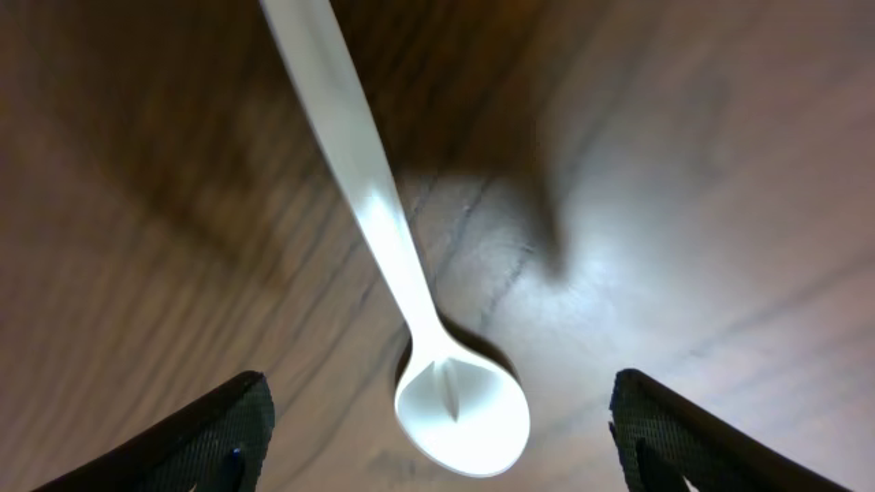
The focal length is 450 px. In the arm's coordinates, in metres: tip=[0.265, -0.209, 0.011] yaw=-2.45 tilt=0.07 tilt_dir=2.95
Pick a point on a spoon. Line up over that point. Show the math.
Spoon: at (460, 398)
Going straight down, the gripper lands at: (429, 348)
Gap right in the picture ≈ 0.008 m
Gap up in the picture ≈ -0.018 m
Picture right, in the arm's axes = (cos(yaw), sin(yaw)) = (cos(-2.45), sin(-2.45)) = (-0.770, -0.638)
Picture up, in the arm's axes = (-sin(yaw), cos(yaw)) = (0.638, -0.770)
Move = gap right × picture right + gap up × picture up = 0.008 × (-0.770, -0.638) + (-0.018) × (0.638, -0.770) = (-0.018, 0.009) m
Target = tip + move = (0.265, -0.209) + (-0.018, 0.009) = (0.247, -0.200) m
Length of the move = √((-0.018)² + 0.009²) = 0.02012 m
Lined up to begin with (within 0.02 m)? 0.02012 ≥ 0.02, so no
